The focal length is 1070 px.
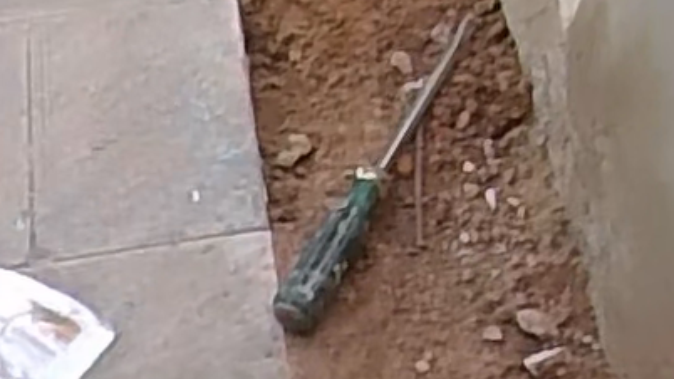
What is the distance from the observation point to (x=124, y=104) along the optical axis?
556mm

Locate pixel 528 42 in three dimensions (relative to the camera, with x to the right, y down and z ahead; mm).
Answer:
(102, -78, 564)

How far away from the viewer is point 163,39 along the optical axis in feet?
1.902

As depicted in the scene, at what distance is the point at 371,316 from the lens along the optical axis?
19.74 inches

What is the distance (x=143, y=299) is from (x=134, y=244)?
0.101ft

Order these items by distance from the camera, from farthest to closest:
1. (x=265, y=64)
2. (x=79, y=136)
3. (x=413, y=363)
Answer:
(x=265, y=64), (x=79, y=136), (x=413, y=363)

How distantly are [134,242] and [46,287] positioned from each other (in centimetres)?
4.6

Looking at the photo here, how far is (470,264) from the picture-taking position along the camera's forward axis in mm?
518

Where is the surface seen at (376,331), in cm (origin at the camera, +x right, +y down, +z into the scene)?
(1.8, 6.6, 49.9)

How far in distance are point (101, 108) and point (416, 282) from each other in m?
0.188

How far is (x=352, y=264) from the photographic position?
509 mm

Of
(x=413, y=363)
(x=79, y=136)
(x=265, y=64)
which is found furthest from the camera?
(x=265, y=64)

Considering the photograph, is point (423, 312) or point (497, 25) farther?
point (497, 25)

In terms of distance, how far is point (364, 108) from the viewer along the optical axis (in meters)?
0.573

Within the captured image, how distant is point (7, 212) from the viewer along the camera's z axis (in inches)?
20.75

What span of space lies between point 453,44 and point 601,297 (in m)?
0.175

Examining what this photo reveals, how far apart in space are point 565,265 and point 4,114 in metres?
0.295

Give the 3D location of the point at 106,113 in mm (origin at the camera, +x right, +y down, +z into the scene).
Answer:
(-119, -39, 555)

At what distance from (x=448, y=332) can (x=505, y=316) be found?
28 millimetres

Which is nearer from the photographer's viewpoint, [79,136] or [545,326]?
[545,326]

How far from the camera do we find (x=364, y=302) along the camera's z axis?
50.5 centimetres

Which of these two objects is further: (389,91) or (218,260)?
(389,91)

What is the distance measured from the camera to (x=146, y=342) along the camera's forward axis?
1.601 feet
